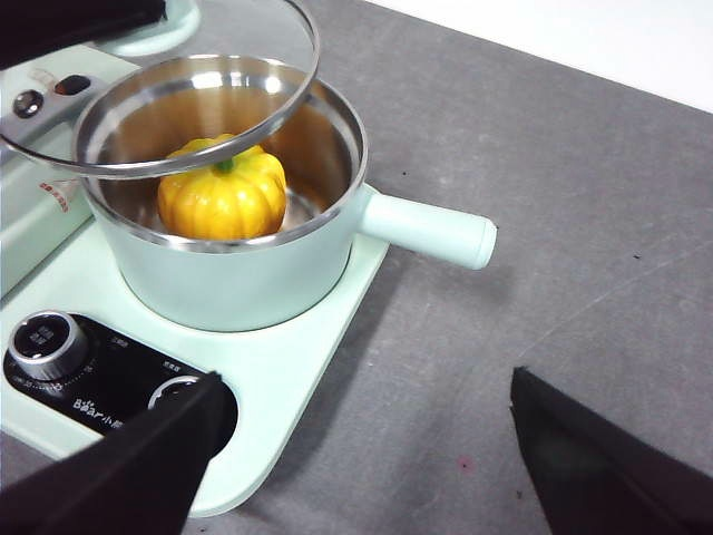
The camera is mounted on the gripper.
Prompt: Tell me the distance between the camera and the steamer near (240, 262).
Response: about 249 millimeters

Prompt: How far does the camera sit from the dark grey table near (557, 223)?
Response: about 475 millimeters

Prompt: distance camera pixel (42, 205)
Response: about 303 millimeters

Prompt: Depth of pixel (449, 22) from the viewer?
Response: about 669 millimeters

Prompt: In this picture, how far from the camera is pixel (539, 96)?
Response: about 600 millimeters

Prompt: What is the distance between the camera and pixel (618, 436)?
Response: about 87 millimeters

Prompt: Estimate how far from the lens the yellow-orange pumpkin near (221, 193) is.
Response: about 300 millimeters

